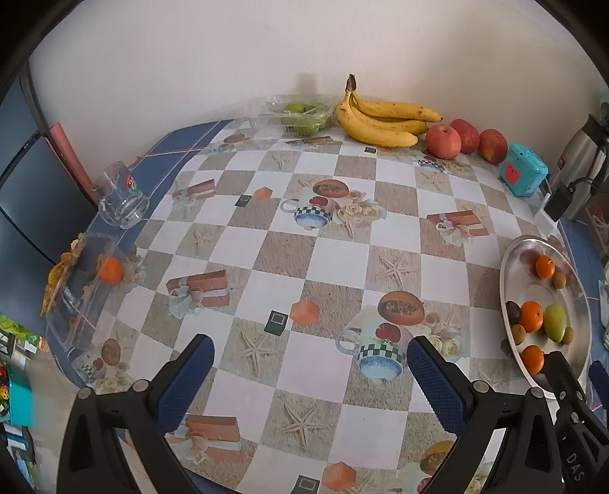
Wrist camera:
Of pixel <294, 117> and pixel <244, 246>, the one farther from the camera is pixel <294, 117>.
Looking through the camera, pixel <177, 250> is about 12 inches away.
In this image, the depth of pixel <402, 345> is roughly 8 inches.
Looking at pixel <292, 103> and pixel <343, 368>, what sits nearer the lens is pixel <343, 368>.
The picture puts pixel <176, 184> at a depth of 15 inches.
